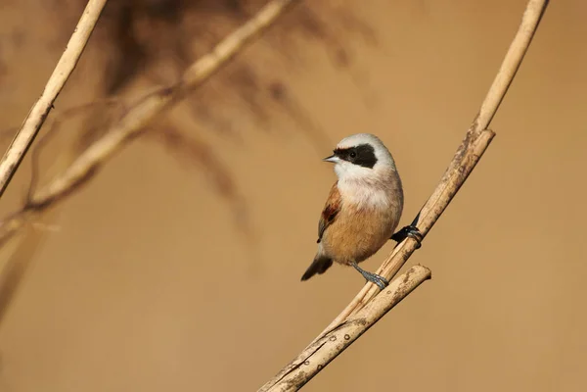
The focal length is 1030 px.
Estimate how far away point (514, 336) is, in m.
0.542
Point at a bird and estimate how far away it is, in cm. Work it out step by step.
Position in the image: (360, 208)
Endpoints: (350, 265), (374, 135)
Apparent span = √((374 − 350)² + (265 − 135)²) = 132 px
True span ≈ 6.2 cm
Distance = focal length × true span ÷ apparent span = 1030 × 6.2 ÷ 132 = 48.4 cm
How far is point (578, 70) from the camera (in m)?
0.569
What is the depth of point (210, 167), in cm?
35.9
